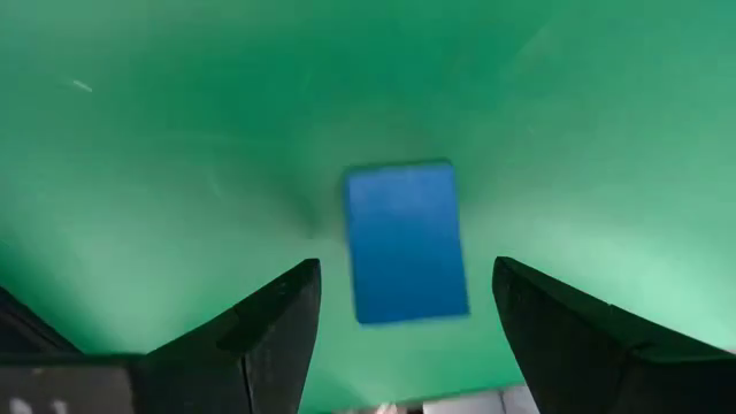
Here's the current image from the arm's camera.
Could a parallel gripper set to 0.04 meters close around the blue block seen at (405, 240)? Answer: Yep.
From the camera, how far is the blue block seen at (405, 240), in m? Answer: Roughly 0.095 meters.
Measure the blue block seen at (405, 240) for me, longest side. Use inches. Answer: Roughly 1.6 inches.
